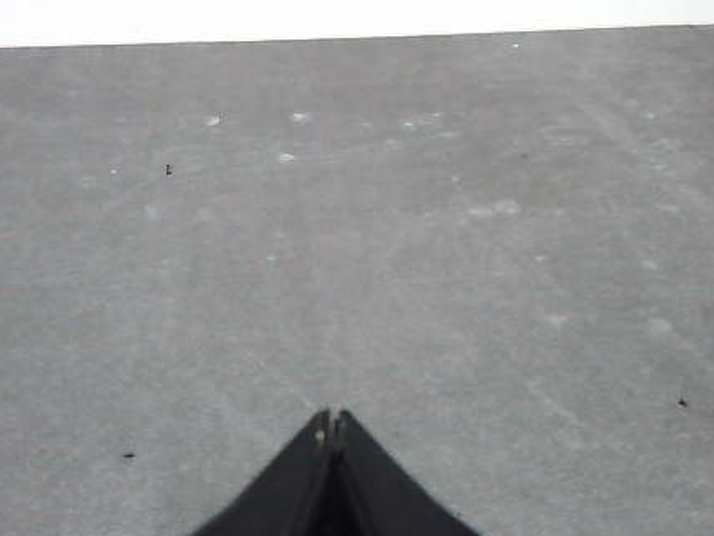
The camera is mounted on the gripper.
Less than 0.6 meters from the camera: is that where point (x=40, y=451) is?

yes

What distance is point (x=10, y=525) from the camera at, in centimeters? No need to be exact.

24

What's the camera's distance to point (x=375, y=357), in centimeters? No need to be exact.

32

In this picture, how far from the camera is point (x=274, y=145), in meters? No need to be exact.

0.51

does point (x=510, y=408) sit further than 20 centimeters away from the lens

yes

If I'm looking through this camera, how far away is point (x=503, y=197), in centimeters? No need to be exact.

45

